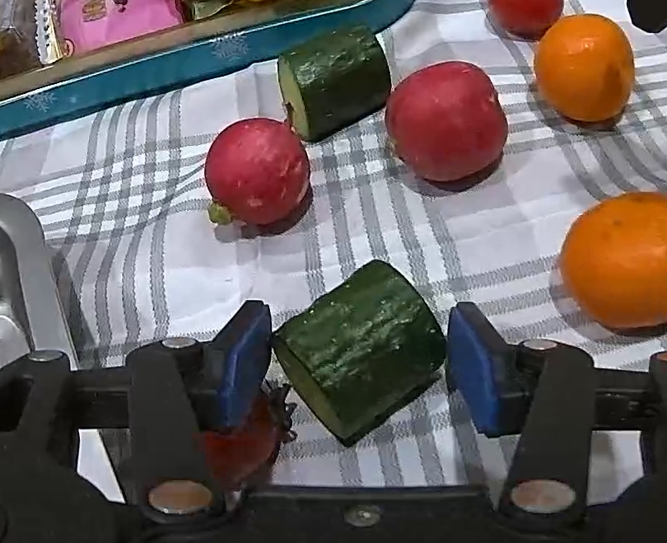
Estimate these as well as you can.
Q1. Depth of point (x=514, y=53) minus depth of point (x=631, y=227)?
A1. 9.1 cm

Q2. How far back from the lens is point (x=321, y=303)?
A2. 14.9 cm

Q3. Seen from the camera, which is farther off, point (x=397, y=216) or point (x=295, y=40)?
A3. point (x=295, y=40)

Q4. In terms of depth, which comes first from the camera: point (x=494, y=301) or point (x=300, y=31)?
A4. point (x=494, y=301)

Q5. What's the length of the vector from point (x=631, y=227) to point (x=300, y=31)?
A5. 16.6 cm

